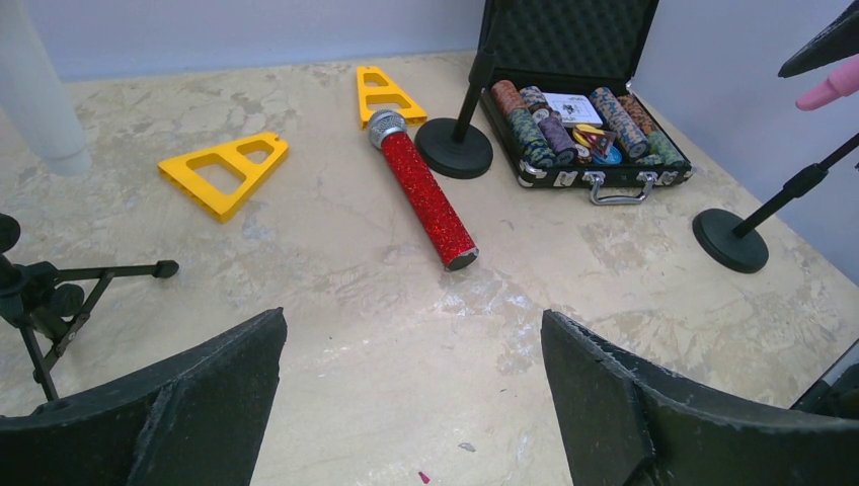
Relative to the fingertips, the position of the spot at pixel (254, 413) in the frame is lower.
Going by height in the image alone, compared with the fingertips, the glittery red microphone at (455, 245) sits higher.
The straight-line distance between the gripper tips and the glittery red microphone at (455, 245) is 12.2 in.
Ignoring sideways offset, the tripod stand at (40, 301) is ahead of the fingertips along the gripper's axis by 3.1 in.
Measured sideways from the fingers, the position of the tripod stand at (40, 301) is 9.7 in left.
